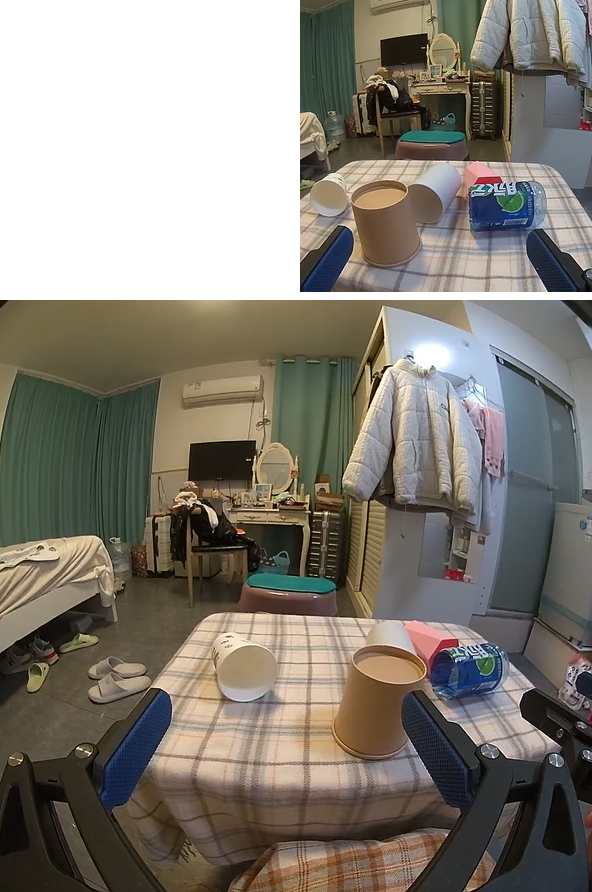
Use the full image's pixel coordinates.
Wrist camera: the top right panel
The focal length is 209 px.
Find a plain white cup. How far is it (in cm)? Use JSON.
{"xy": [436, 193], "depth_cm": 29.8}
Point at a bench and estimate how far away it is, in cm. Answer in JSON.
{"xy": [475, 279], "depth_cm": 21.8}
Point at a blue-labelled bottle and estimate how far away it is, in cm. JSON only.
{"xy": [507, 207], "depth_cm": 26.9}
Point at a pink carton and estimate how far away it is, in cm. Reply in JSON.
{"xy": [480, 175], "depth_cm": 34.3}
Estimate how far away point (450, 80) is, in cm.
233.1
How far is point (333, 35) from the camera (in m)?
2.792
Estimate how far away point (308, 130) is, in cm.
151.7
